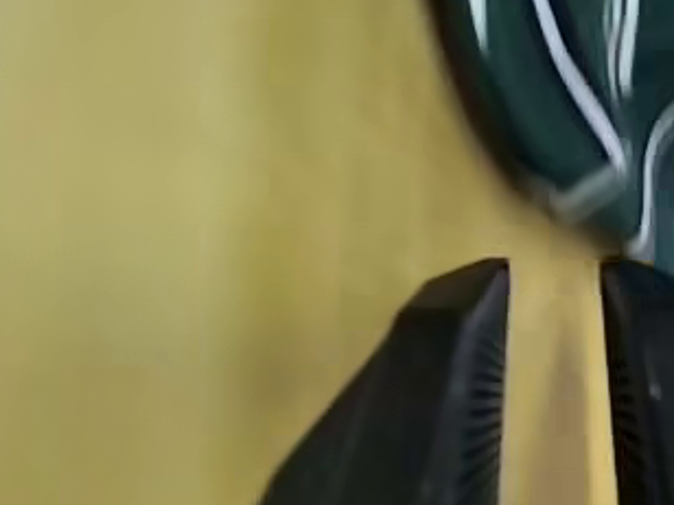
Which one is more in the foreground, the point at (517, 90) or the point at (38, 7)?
The point at (38, 7).
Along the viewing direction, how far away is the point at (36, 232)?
8.0 cm.
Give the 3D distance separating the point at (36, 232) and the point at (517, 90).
6.9 cm.
